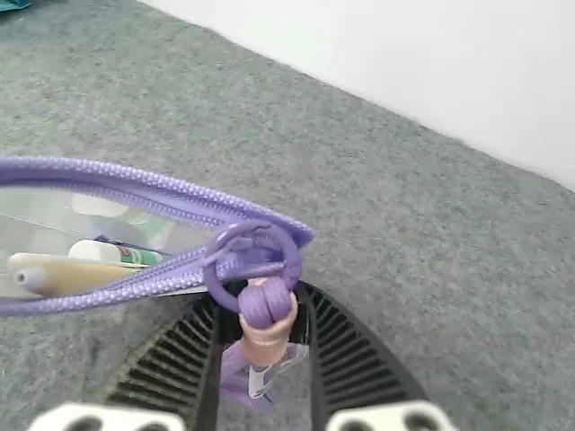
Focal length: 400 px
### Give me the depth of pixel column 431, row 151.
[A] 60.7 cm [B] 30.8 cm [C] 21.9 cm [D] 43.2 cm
D

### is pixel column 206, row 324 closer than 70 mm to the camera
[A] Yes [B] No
B

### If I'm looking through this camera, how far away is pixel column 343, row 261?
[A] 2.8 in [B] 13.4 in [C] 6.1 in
B

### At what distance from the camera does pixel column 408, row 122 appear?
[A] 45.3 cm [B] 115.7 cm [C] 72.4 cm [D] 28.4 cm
A

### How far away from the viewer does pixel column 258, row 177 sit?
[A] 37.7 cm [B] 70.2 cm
A

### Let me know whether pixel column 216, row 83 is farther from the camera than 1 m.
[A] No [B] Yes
A

